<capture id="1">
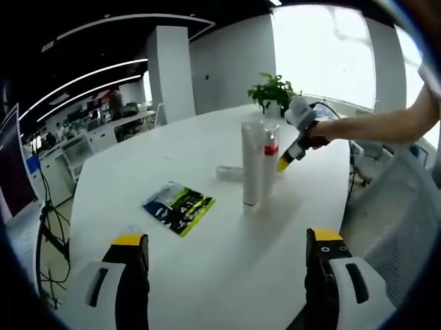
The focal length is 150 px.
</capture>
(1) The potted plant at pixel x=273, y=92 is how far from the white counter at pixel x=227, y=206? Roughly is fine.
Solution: 946 mm.
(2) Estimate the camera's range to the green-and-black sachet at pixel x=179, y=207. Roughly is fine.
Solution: 313 mm.
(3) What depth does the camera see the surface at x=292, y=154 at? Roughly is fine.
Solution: 322 mm.
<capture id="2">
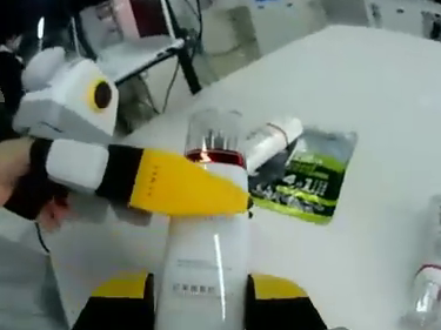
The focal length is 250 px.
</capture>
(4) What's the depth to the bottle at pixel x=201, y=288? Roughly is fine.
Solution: 90 mm.
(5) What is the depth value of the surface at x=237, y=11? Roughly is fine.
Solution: 2807 mm.
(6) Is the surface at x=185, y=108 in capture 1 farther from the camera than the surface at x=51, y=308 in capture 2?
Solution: Yes.
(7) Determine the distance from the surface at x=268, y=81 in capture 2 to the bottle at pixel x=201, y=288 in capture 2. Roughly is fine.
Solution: 507 mm.
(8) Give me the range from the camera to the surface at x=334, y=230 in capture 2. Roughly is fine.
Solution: 220 mm.
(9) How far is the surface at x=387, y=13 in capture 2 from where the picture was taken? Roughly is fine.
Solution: 1442 mm.
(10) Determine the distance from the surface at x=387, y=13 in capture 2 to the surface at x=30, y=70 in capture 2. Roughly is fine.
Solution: 2349 mm.
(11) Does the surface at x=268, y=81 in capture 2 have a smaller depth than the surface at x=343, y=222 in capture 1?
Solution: No.
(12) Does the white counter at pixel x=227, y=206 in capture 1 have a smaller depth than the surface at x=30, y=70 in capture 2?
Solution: No.
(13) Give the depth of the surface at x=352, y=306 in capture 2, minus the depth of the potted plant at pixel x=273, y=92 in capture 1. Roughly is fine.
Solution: -770 mm.
